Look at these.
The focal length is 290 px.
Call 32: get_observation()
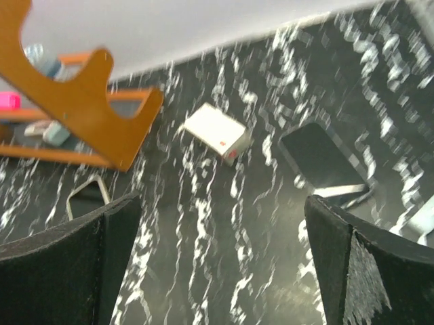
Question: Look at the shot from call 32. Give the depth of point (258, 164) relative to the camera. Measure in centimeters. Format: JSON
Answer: {"answer_cm": 46}

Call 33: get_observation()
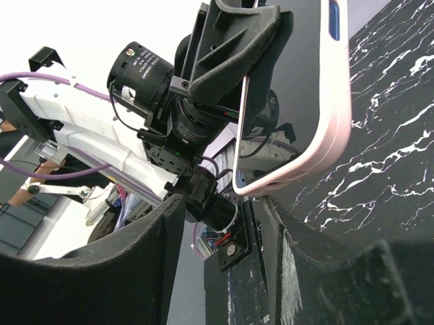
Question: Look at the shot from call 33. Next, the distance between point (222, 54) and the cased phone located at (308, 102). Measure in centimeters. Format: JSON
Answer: {"answer_cm": 11}

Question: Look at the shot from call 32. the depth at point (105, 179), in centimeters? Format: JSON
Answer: {"answer_cm": 57}

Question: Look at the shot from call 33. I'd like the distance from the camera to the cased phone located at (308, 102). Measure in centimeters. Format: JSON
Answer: {"answer_cm": 10}

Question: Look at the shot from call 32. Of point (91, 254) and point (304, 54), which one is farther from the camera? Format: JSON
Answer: {"answer": "point (304, 54)"}

